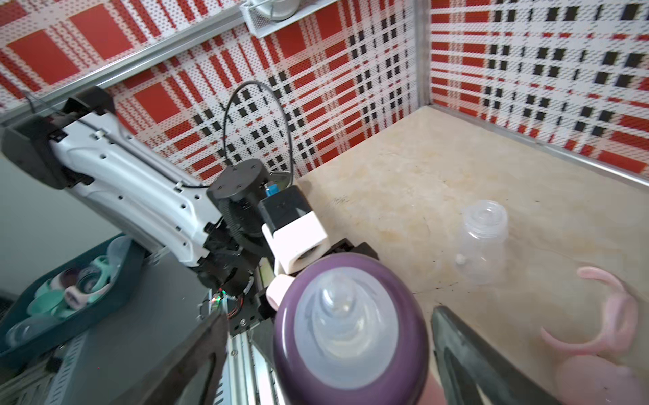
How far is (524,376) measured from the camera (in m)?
0.06

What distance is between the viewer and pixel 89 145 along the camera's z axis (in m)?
0.26

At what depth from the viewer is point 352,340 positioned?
81 millimetres

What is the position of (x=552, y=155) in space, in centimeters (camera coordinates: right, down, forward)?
(51.8, -9.3, 52.2)

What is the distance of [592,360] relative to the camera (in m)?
0.27

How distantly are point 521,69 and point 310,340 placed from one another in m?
0.75

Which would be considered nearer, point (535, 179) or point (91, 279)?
point (535, 179)

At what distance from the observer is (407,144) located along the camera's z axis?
0.70m

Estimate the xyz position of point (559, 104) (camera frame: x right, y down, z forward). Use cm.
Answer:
(53.4, -20.3, 52.0)

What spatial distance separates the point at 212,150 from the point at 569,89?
878 mm

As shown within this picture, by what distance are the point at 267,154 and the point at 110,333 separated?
58.9 centimetres

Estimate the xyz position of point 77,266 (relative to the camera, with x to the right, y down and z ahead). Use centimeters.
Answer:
(-77.3, 19.6, 70.2)

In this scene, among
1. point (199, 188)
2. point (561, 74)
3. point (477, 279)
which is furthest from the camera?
point (561, 74)

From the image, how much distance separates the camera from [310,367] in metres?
0.08

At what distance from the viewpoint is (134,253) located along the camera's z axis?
66.4 cm

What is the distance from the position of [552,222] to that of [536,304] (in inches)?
6.46

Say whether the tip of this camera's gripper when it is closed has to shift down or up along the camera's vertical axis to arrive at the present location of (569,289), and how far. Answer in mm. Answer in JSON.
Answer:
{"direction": "down", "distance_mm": 79}

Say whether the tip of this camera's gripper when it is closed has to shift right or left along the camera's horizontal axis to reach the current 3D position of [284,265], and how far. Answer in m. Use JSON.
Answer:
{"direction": "left", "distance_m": 0.029}

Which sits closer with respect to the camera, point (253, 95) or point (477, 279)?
point (477, 279)

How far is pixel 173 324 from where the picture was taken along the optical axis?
51.7cm

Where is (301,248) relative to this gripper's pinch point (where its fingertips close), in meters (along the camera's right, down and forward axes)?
(-0.017, -0.021, 0.052)

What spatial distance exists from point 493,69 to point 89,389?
118.0cm

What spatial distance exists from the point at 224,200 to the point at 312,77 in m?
0.56

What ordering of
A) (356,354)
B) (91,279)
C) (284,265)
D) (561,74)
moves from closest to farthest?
(356,354) → (284,265) → (561,74) → (91,279)

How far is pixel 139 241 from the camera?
0.68m

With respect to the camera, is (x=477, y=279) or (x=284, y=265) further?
(x=477, y=279)

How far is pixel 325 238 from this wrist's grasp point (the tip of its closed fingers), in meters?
0.06
